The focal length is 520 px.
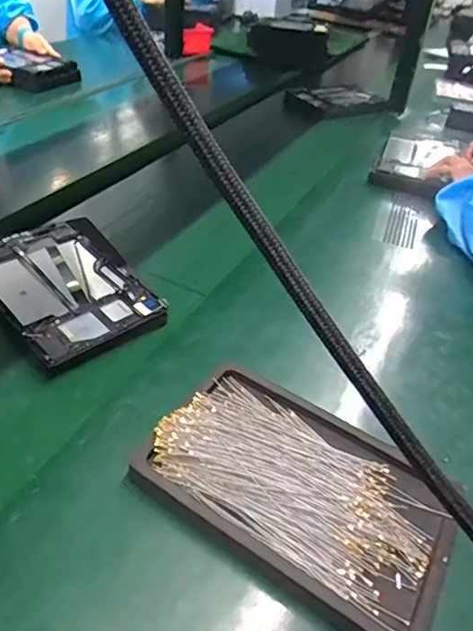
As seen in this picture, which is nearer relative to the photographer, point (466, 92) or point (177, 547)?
point (177, 547)

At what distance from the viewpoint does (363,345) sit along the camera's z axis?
23.92 inches

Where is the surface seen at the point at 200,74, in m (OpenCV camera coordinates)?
(-0.115, -0.775, 1.609)

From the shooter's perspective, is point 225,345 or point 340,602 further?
point 225,345

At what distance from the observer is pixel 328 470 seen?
0.45 metres

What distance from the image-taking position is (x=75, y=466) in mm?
456

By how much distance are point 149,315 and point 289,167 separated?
1.554ft

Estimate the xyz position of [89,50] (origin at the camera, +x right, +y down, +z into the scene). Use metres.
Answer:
(-0.534, -0.961, 1.798)

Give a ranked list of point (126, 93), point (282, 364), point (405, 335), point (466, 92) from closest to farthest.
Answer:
point (282, 364) < point (405, 335) < point (466, 92) < point (126, 93)

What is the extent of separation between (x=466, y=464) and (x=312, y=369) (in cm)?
17.0

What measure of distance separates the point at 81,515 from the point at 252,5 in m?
2.26

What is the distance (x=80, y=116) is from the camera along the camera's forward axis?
1.49 meters

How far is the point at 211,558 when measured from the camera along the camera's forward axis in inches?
16.18

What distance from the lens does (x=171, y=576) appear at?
39.9 cm

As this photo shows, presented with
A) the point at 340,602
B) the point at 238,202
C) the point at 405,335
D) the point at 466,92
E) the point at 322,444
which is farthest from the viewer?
the point at 466,92

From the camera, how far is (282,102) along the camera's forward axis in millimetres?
1339

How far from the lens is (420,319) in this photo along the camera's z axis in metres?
0.65

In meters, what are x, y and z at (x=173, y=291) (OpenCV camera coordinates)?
(-0.082, -0.032, 0.673)

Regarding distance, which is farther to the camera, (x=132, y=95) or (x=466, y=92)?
(x=132, y=95)

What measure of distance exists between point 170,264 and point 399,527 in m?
0.46

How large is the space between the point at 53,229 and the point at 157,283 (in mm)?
165

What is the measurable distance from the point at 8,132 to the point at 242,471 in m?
1.41

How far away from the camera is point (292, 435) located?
0.48 meters
